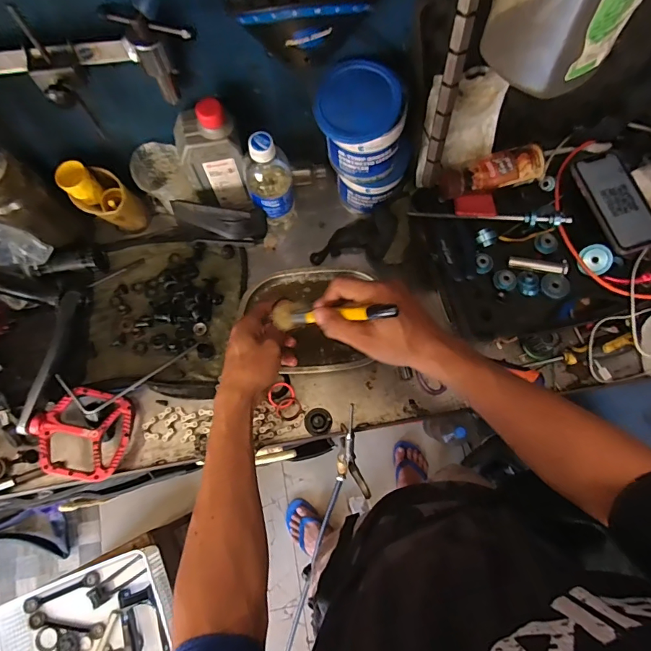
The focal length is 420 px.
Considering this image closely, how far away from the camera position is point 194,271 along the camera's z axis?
650mm

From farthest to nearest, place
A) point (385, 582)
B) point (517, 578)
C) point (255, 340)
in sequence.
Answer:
point (255, 340)
point (385, 582)
point (517, 578)

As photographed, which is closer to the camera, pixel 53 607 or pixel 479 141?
pixel 479 141

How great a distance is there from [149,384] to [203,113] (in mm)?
354

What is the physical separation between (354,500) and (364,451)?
0.16m

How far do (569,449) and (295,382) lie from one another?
1.174ft

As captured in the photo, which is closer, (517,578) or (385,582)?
(517,578)

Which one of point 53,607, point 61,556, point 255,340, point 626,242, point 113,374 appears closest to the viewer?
point 255,340

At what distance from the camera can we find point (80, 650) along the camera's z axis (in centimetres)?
90.0

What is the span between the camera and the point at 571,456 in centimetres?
37.6

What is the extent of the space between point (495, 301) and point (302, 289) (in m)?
0.28

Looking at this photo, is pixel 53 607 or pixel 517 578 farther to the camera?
pixel 53 607

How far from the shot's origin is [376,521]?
53.8 centimetres

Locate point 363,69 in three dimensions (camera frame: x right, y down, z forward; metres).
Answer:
(0.046, -0.296, 0.514)

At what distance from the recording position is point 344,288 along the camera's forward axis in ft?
1.42

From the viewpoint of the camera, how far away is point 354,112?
51.2 cm

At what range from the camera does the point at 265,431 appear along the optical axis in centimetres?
58.1

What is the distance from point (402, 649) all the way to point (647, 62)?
72.5 centimetres

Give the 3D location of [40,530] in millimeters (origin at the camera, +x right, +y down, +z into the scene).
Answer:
(-878, 640, 1321)

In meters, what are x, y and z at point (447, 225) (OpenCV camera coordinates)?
(0.173, -0.139, 0.599)

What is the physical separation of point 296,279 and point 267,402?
184 mm

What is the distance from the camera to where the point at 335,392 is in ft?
1.98

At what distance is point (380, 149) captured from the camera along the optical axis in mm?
526
